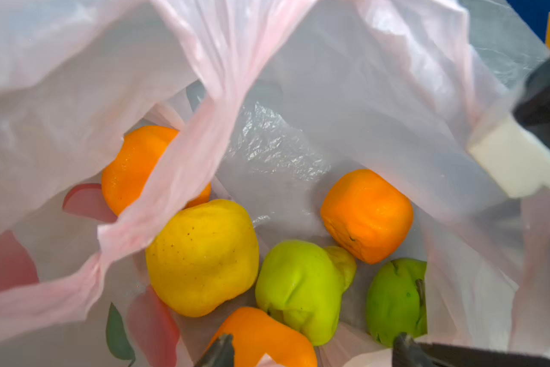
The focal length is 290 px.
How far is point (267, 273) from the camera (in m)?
0.20
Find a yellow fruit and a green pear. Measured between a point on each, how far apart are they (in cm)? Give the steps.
Yellow fruit: pixel (202, 254), depth ≈ 18.0 cm
Green pear: pixel (305, 275), depth ≈ 19.3 cm
Offset in the image plane ≈ 6.6 cm
Depth offset = 19.3 - 18.0 = 1.3 cm
Straight-line distance = √(offset in the image plane² + depth offset²) = √(6.6² + 1.3²) = 6.7 cm
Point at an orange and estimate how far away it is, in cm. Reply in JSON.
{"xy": [365, 209], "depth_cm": 22.0}
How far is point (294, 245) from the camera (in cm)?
20.9
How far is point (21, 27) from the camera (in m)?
0.06
